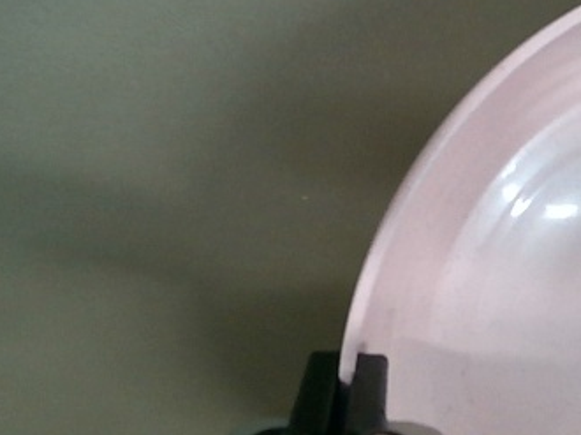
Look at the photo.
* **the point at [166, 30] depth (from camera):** 22.7 cm
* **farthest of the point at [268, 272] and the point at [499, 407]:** The point at [268, 272]
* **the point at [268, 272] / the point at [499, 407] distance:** 9.9 cm
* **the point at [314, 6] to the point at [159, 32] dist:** 5.1 cm
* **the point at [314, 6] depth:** 22.3 cm
